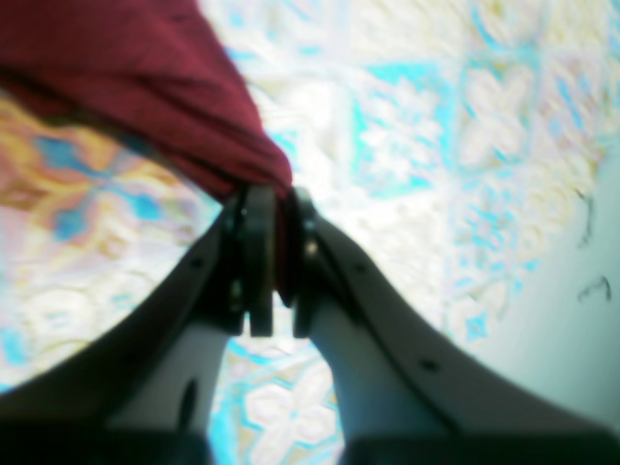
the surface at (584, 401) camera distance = 481mm.
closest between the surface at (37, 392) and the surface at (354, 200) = The surface at (37, 392).
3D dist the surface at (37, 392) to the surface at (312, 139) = 181mm.
